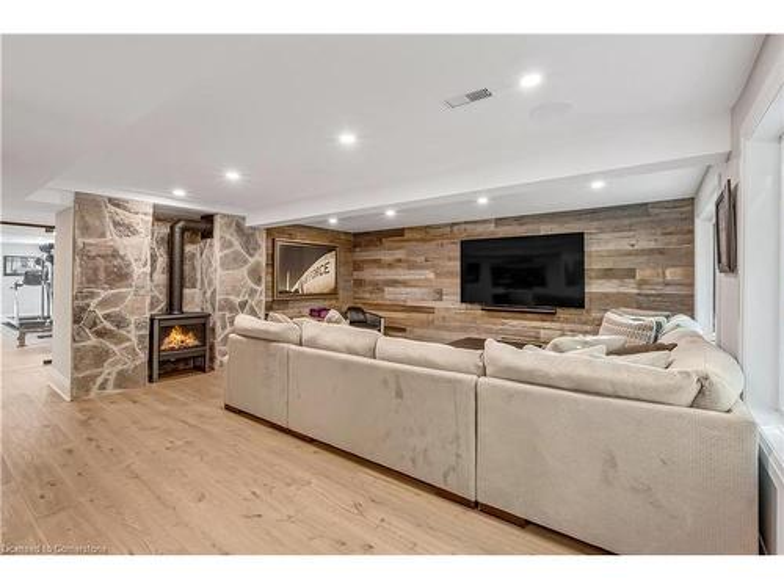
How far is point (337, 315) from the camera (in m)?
4.38
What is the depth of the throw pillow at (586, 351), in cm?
218.8
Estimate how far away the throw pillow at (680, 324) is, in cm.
340.4
